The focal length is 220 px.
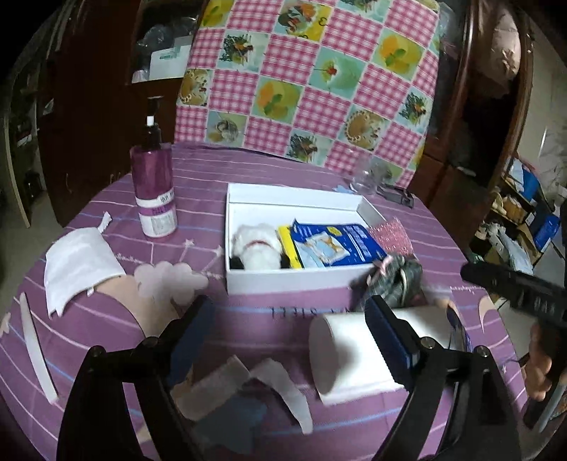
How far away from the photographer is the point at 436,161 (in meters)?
0.58

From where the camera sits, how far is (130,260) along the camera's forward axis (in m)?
0.23

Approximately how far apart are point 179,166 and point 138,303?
1.267 ft

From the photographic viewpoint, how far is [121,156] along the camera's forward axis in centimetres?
60.0

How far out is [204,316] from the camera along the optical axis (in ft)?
0.31

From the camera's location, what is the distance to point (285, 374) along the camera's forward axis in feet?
0.53

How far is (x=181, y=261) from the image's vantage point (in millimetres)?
251

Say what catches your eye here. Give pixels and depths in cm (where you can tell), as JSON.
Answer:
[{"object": "white plush toy", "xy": [257, 248], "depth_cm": 24.1}, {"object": "purple pump bottle", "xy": [153, 192], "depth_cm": 22.4}, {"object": "blue packet", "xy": [337, 243], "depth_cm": 29.4}, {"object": "white box", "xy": [284, 282], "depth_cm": 23.2}, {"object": "white pouch", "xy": [78, 262]}, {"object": "white roll", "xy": [351, 355], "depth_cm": 13.8}]

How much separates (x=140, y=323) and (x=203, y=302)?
14.5 centimetres

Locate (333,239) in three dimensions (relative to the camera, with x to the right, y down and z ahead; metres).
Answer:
(0.064, 0.002, 0.301)

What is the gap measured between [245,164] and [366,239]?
373 mm

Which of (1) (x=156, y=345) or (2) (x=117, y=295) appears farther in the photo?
(2) (x=117, y=295)

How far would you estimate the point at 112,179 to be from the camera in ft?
2.15

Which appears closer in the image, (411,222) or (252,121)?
(411,222)

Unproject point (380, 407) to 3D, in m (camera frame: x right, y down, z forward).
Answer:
(0.089, 0.165, 0.148)

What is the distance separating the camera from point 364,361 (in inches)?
5.41

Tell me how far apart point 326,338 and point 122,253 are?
27.3 centimetres

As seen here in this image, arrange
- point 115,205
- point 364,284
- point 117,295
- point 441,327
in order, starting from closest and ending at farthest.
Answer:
point 441,327
point 117,295
point 364,284
point 115,205
